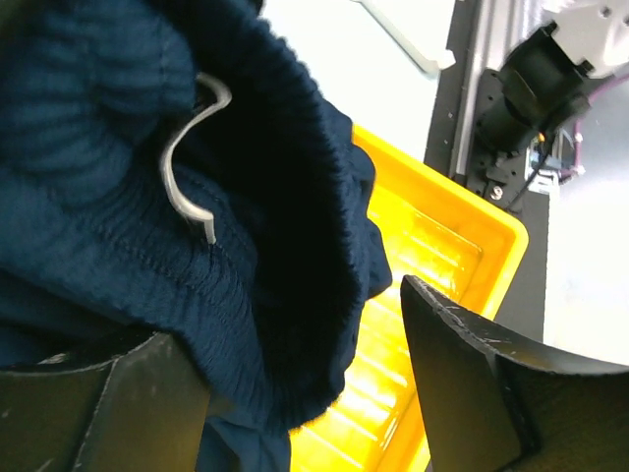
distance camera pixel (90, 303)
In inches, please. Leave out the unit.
3.5
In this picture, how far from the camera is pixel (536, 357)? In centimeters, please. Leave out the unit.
7.1
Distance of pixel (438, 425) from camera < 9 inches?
Yes
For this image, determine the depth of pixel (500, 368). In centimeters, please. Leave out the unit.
6.7
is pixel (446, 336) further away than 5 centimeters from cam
Yes
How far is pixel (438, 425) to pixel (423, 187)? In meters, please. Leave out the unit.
0.322
